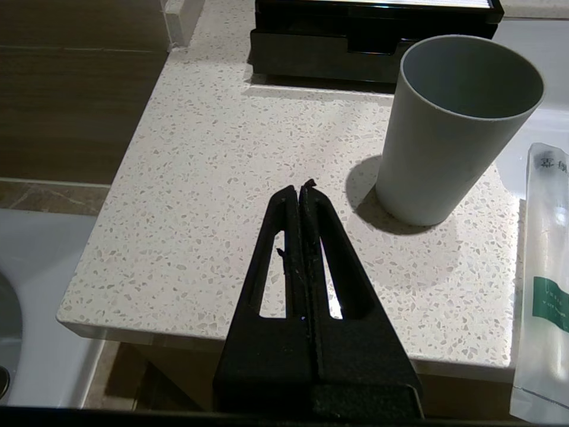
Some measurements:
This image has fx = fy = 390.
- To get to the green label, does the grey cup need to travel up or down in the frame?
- down
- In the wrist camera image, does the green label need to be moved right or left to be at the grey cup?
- left
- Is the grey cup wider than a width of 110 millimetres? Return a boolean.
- false
